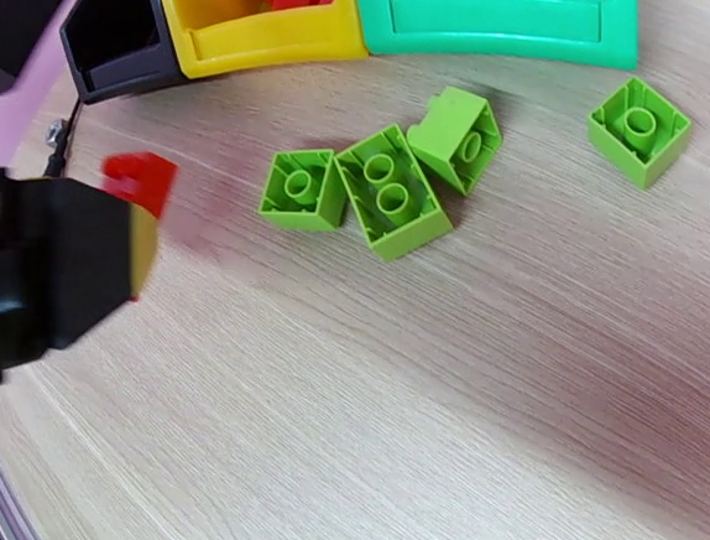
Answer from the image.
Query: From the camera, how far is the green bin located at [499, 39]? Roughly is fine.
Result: Around 19 centimeters
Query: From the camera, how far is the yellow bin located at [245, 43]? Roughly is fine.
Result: Around 25 centimeters
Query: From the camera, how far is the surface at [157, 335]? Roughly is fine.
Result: Around 27 centimeters
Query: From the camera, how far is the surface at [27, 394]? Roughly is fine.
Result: Around 31 centimeters
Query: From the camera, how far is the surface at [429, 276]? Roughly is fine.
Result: Around 21 centimeters
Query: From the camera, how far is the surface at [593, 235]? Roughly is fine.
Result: Around 19 centimeters
